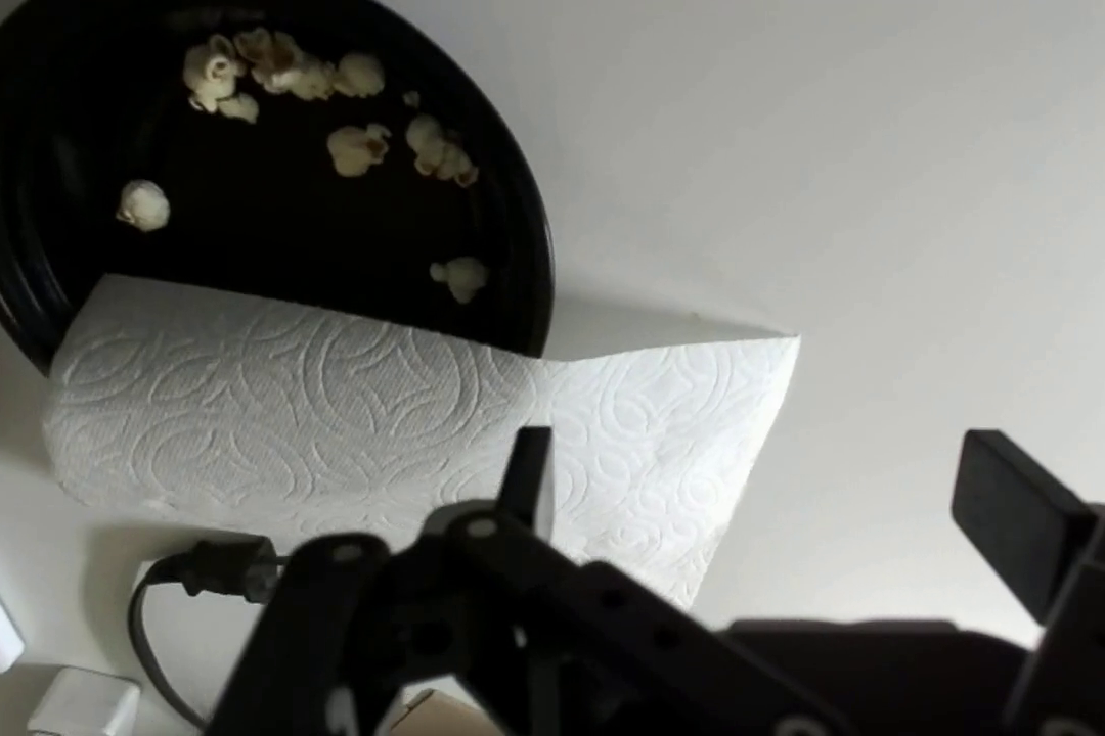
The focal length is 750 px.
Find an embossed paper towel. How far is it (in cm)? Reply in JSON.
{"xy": [297, 410], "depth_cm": 25.7}
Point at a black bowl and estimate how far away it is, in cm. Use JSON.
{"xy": [277, 219], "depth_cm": 27.5}
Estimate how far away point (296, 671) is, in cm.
8.4
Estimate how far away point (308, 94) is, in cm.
24.8
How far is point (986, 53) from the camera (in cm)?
25.3
